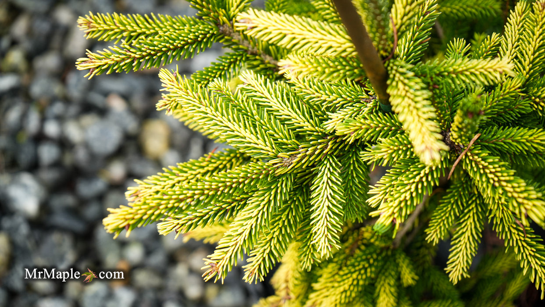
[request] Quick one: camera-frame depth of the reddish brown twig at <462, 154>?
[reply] Approx. 17.9 cm.
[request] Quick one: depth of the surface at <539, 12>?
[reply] Approx. 19.5 cm.
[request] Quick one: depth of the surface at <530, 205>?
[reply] Approx. 15.9 cm.
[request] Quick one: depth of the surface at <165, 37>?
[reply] Approx. 22.1 cm.
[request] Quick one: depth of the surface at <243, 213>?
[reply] Approx. 19.8 cm.
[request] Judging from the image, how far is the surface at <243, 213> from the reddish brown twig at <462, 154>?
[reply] Approx. 10.8 cm.
